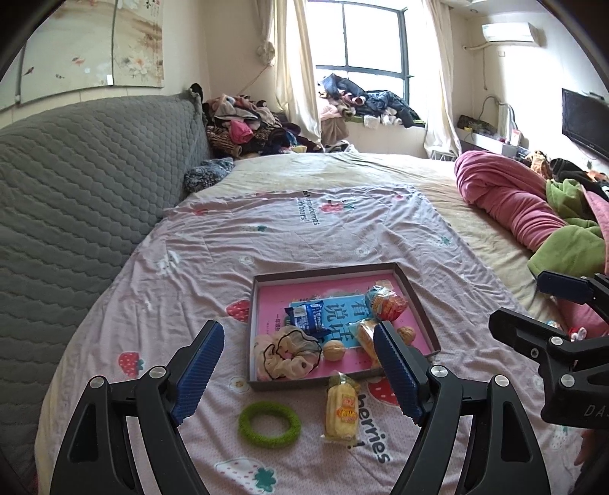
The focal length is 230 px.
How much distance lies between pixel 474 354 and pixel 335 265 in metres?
0.342

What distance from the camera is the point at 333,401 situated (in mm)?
260

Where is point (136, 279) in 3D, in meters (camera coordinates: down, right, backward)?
(0.047, -0.416, -0.491)

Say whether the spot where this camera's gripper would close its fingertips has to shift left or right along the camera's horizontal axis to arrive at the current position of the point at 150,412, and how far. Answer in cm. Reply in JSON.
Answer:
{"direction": "left", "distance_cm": 4.8}

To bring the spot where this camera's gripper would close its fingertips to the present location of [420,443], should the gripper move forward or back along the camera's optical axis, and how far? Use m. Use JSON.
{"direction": "back", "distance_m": 0.087}

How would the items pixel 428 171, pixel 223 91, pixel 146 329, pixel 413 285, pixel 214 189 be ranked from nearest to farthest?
1. pixel 146 329
2. pixel 413 285
3. pixel 214 189
4. pixel 428 171
5. pixel 223 91

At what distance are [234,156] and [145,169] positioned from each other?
2.920ft

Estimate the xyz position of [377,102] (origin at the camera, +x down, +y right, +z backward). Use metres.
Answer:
(-1.870, 0.911, -2.215)

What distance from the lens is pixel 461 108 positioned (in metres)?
2.018

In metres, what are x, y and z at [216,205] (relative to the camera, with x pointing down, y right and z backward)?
(-0.202, -0.305, -0.792)

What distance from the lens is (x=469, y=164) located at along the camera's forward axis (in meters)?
0.699

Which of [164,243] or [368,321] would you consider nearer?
[368,321]

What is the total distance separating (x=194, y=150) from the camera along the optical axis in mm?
1200

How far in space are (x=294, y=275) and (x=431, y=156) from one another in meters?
2.707

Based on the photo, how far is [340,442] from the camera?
9.33 inches

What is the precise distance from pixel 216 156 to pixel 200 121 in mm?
306

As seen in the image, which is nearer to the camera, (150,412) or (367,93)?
(150,412)

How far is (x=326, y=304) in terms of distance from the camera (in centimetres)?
43.6

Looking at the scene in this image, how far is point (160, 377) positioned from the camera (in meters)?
0.069

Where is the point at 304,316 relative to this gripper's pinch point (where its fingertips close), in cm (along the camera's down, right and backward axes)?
(5.8, 0.6, -25.8)

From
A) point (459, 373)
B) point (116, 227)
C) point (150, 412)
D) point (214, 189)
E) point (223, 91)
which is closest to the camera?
point (150, 412)

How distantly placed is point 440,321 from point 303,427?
1.001 feet

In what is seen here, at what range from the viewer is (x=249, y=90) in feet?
6.353

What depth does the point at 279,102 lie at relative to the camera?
6.581 feet

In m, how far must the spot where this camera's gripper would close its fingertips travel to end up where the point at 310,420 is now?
0.232

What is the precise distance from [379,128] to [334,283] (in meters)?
2.602

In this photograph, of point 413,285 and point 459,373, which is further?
point 413,285
